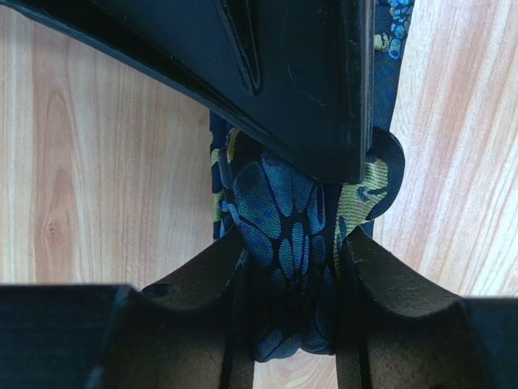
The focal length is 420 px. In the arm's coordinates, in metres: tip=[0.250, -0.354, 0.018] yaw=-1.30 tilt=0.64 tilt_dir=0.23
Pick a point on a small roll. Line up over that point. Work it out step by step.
Small roll: at (279, 204)
Going straight down, the gripper lands at: (298, 213)
Error right in the picture ≈ -0.006 m
Error up in the picture ≈ 0.018 m
Picture right, in the arm's axes = (cos(yaw), sin(yaw)) = (cos(-1.30), sin(-1.30)) = (0.267, -0.964)
Picture up, in the arm's axes = (-sin(yaw), cos(yaw)) = (0.964, 0.267)
Move = error right × picture right + error up × picture up = -0.006 × (0.267, -0.964) + 0.018 × (0.964, 0.267) = (0.016, 0.011) m
New position = tip + move = (0.250, -0.354) + (0.016, 0.011) = (0.266, -0.343) m
Distance to move = √(0.016² + 0.011²) = 0.019 m
Lined up before the move (within 0.02 m)? 0.019 < 0.02, so yes
